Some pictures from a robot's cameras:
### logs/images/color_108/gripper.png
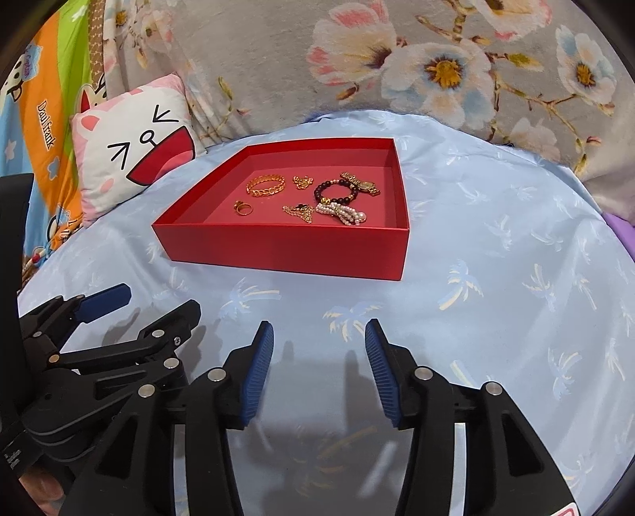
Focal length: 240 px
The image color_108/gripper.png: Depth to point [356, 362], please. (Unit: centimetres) about 14.5cm
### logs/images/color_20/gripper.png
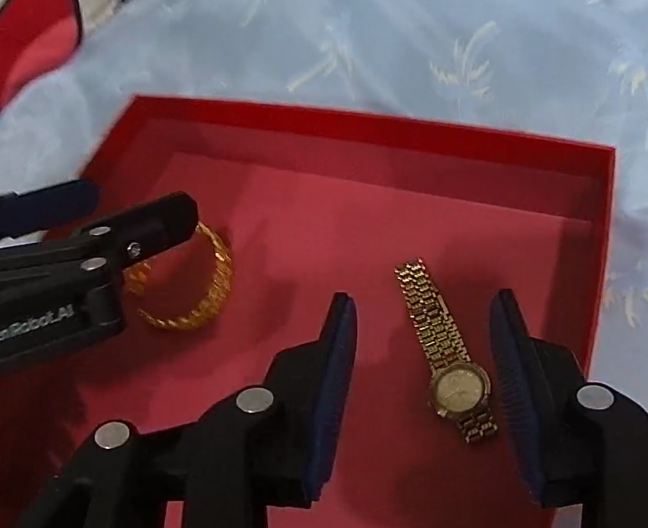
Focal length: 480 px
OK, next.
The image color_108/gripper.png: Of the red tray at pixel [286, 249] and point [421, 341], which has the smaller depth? point [421, 341]
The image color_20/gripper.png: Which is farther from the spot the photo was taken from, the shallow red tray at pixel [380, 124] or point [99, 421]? point [99, 421]
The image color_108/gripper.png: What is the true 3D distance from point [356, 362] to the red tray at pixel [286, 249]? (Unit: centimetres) about 10.0cm
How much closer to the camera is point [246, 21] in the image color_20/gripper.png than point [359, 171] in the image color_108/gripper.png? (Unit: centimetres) 4.8cm
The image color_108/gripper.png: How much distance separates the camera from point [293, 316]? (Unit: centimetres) about 17.6cm
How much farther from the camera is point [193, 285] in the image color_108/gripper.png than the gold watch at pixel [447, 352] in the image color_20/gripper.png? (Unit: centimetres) 3.3cm
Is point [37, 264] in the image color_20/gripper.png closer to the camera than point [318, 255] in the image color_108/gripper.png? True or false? true
